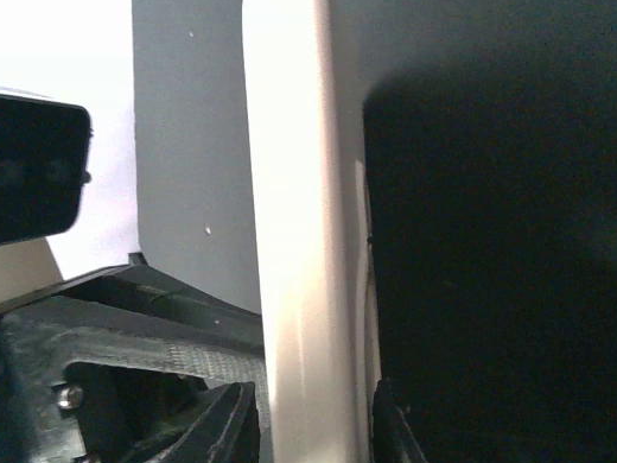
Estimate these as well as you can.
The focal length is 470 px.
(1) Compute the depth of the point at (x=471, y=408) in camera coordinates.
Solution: 10.4 cm
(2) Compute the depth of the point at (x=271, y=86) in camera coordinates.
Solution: 6.5 cm
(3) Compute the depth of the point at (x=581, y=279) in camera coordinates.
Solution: 8.0 cm
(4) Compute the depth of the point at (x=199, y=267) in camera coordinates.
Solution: 29.9 cm
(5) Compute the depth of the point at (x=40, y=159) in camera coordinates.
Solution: 13.7 cm
